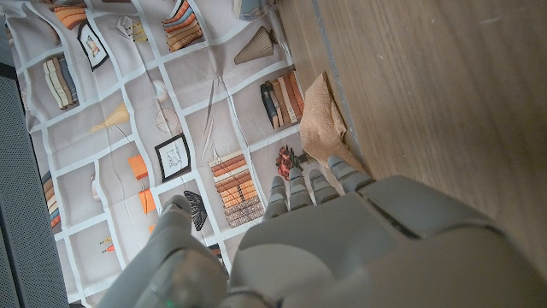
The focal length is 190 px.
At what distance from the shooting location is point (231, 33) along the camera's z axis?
0.564 m

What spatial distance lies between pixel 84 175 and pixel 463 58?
83.1cm

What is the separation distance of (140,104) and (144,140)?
9.7 centimetres

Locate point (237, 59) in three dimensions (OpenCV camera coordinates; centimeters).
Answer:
(-9.4, -26.7, 55.8)

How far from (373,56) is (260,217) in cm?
45.1

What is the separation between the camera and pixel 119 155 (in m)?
0.569

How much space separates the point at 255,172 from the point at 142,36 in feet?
1.602

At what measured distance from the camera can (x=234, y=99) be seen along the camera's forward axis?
55.1 centimetres

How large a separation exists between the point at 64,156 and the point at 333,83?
0.805 metres

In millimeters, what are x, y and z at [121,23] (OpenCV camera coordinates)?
(-430, -362, 556)

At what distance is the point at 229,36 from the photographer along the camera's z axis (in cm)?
56.6

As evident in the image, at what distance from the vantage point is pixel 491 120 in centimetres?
9.5

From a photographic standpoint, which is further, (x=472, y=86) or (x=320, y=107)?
(x=320, y=107)

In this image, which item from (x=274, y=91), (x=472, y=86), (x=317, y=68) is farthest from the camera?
(x=274, y=91)

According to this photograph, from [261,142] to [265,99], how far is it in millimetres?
111

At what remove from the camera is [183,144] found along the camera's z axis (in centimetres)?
56.2

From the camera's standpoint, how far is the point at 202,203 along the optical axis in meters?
0.548

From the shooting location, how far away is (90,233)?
57.4 centimetres

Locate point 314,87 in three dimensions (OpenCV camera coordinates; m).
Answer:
(0.075, -0.107, 0.314)

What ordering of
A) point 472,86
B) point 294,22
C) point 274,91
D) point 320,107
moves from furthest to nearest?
1. point 274,91
2. point 294,22
3. point 320,107
4. point 472,86

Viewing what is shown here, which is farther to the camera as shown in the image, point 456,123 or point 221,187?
point 221,187

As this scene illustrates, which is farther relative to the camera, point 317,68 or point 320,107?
point 317,68

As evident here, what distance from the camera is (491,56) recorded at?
0.088m
